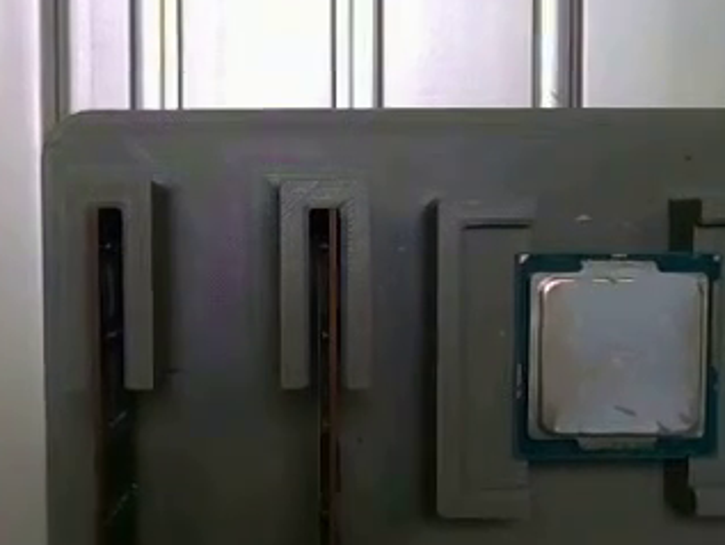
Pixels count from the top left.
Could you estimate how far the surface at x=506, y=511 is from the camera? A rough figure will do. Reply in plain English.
Relative to the camera, the surface at x=506, y=511 sits at a depth of 17 cm.
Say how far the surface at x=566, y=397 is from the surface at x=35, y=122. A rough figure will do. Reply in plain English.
Going straight from the surface at x=566, y=397 to the surface at x=35, y=122 covers 11 cm.
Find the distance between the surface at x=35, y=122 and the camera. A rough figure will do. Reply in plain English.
In camera coordinates, the surface at x=35, y=122 has a depth of 17 cm.
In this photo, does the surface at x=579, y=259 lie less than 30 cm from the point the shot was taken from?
yep
